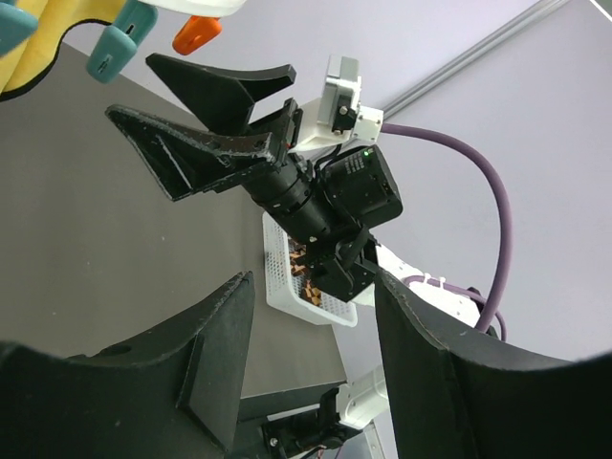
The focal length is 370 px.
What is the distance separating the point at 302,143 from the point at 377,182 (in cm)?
7.9

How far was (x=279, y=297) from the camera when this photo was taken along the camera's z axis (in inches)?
32.83

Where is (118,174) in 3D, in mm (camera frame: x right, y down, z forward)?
(-355, -102, 684)

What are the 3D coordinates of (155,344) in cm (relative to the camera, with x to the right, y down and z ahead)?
(-3.3, 2.5, 8.0)

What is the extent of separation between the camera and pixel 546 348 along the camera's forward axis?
781mm

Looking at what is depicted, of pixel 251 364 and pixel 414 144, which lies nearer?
pixel 251 364

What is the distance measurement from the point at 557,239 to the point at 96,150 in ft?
3.171

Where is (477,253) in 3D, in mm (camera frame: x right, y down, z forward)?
(407, 58, 907)

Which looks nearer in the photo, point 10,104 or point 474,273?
point 10,104

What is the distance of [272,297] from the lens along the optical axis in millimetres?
846

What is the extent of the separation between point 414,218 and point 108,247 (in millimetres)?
743

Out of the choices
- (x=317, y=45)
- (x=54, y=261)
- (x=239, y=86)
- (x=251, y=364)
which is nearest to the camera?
(x=239, y=86)

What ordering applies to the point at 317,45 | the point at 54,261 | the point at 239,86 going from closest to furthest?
the point at 239,86, the point at 54,261, the point at 317,45

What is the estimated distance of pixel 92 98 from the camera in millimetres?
718

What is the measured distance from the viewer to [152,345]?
79 millimetres

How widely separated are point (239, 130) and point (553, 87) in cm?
92.7

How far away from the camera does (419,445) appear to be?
0.089m

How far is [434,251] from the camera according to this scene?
0.967 m

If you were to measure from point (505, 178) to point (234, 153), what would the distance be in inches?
33.81

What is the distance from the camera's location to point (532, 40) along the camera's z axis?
97.1cm

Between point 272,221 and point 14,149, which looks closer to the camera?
point 14,149

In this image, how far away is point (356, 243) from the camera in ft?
1.215

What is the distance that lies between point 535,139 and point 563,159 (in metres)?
0.082
